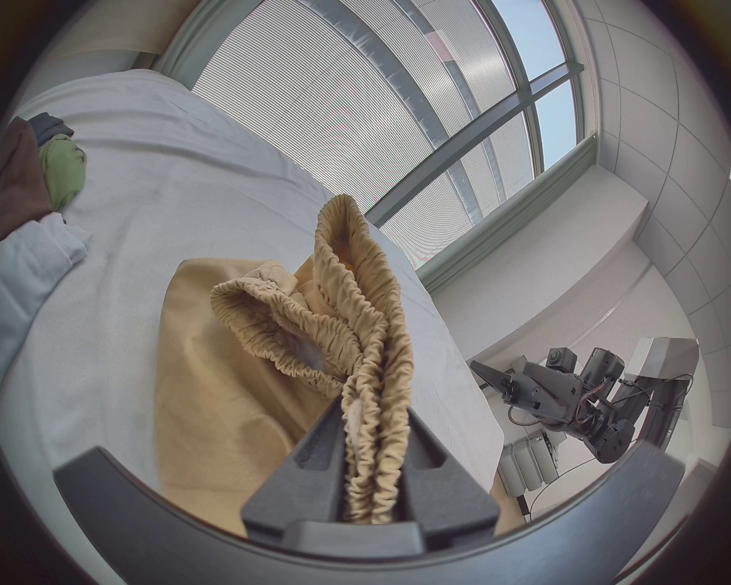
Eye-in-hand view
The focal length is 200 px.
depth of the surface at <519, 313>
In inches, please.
59.0
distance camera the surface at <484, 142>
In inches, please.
41.5
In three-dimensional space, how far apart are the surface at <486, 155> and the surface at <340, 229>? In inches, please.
67.1
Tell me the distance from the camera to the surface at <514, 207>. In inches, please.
56.0
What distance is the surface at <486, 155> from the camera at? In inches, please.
44.7
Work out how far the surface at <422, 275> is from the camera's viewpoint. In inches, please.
69.2
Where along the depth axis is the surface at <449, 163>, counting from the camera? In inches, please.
44.0
